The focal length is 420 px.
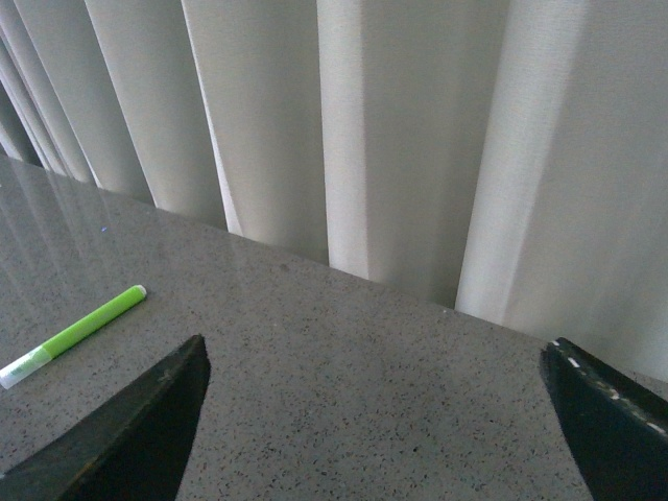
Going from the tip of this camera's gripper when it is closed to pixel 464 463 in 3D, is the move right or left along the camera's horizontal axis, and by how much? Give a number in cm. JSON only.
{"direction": "right", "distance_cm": 7.6}

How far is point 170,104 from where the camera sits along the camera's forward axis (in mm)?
464

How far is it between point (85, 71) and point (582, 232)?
1.877 ft

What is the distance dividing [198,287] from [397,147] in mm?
249

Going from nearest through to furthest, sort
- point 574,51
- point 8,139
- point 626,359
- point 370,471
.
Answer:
point 574,51 < point 370,471 < point 626,359 < point 8,139

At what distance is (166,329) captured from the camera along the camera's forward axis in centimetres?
38.6

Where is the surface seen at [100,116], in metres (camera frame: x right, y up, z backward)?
(-0.308, 0.183, -0.542)

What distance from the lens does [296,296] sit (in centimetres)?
41.9

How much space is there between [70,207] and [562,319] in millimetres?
662

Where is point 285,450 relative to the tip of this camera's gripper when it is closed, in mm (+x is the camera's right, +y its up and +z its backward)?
(-41, -109, -179)

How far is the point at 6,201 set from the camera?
0.650 metres

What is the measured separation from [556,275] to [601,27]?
0.594ft

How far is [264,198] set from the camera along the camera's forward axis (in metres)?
0.468

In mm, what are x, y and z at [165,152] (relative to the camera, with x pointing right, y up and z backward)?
(-205, 125, -503)

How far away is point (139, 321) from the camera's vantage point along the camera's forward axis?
397mm

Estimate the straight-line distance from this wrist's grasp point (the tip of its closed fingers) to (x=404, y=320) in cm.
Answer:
28.9

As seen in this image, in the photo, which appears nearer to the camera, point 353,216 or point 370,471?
point 370,471

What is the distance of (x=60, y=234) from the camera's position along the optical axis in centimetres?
55.3

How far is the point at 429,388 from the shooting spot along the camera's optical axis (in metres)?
0.317

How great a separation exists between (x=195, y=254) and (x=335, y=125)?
0.250 metres

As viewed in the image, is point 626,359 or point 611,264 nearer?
point 611,264

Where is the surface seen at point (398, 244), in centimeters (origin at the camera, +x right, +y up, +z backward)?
(6.4, 1.1, -41.6)

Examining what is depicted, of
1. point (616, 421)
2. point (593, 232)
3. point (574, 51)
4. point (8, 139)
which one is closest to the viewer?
point (616, 421)

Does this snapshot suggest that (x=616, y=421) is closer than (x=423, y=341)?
Yes

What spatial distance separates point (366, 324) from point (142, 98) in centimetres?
35.3

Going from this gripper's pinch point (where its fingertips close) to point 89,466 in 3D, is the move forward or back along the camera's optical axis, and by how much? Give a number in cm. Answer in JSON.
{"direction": "back", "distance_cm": 4.1}

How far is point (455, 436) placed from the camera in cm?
28.1
